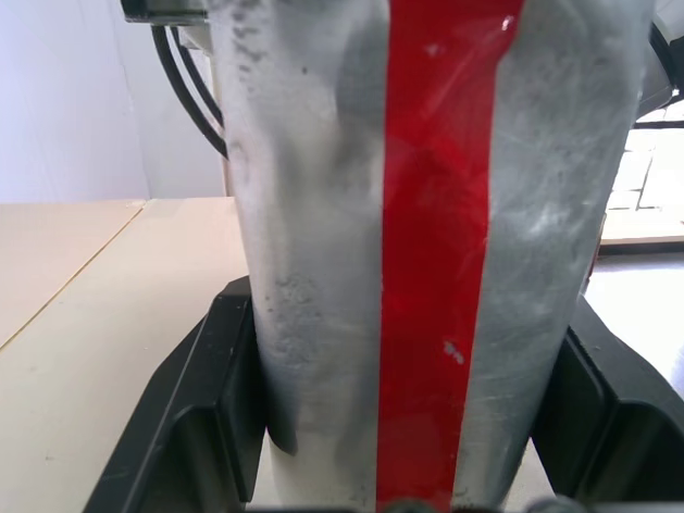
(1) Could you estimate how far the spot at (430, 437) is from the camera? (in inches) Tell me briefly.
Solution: Somewhere near 2.5 inches.
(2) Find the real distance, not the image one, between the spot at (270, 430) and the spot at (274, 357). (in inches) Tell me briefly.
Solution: Roughly 0.8 inches.
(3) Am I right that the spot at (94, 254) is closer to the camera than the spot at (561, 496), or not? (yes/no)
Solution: no
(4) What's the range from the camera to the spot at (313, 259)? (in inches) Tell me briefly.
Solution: I'd say 2.1 inches.
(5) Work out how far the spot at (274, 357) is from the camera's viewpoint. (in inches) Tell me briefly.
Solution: It's 2.5 inches away.
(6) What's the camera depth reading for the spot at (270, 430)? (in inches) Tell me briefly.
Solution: Estimated at 3.0 inches.
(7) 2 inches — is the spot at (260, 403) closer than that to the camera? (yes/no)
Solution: no
